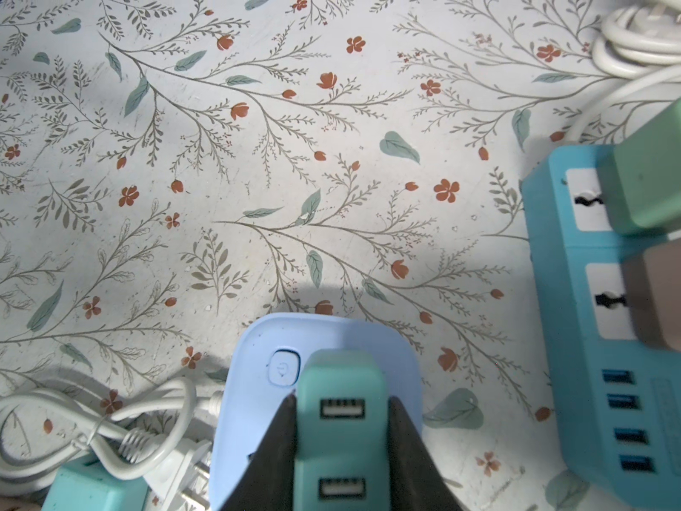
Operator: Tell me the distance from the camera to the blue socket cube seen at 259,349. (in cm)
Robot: That's 14.9 centimeters.
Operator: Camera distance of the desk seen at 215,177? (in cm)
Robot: It's 21.6 centimeters away.
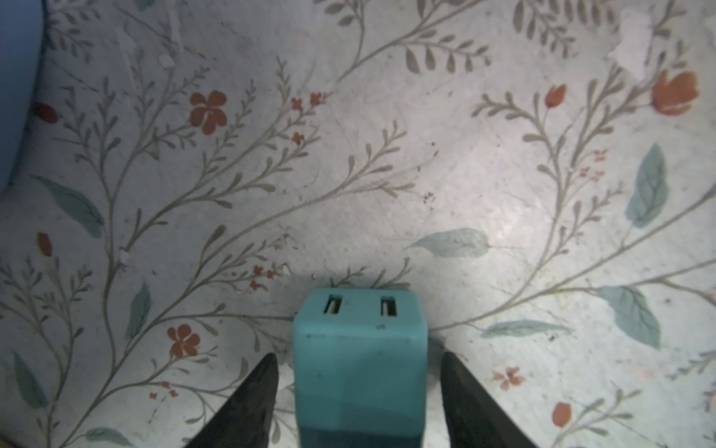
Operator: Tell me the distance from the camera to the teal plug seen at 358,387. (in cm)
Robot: That's 7.0 centimeters.
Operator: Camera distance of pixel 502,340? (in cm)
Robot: It's 9.4 centimeters away.
